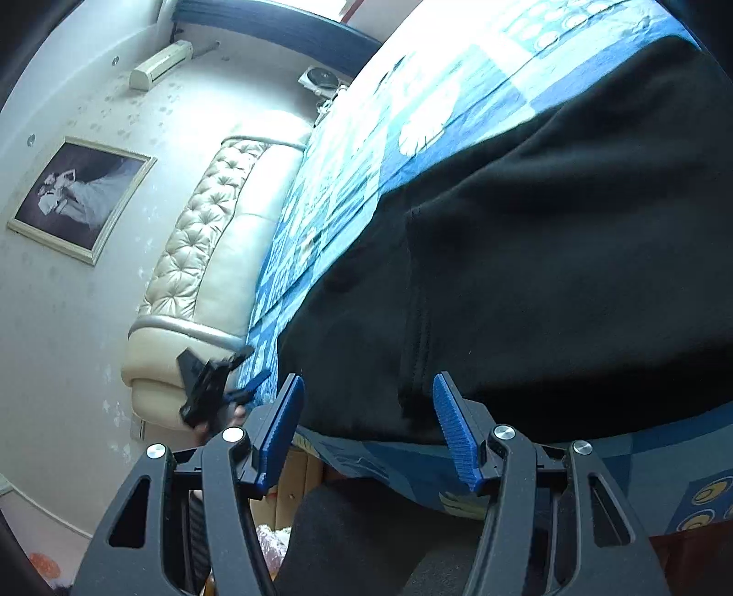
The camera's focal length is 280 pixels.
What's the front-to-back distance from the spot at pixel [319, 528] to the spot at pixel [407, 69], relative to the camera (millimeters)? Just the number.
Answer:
227
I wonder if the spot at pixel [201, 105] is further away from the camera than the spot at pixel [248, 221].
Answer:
yes
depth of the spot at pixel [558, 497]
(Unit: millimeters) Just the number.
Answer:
55
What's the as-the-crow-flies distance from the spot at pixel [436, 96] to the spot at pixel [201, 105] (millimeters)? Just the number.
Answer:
2361
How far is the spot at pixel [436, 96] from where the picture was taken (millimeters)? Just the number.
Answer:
292
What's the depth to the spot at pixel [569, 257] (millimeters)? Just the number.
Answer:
99
